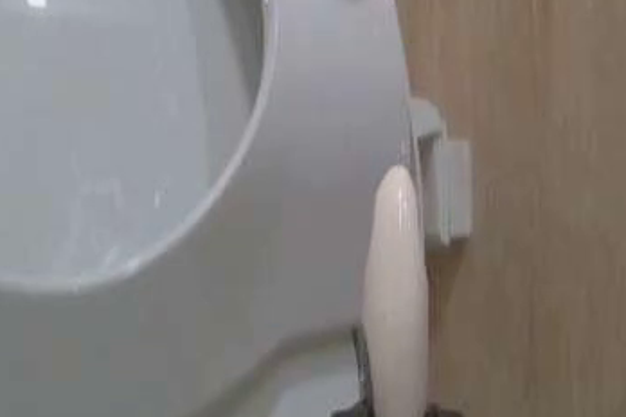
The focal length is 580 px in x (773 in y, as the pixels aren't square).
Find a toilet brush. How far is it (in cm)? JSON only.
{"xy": [394, 319], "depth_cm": 18.5}
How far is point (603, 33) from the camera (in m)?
0.575
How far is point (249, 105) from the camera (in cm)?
35.3
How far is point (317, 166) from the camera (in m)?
0.290
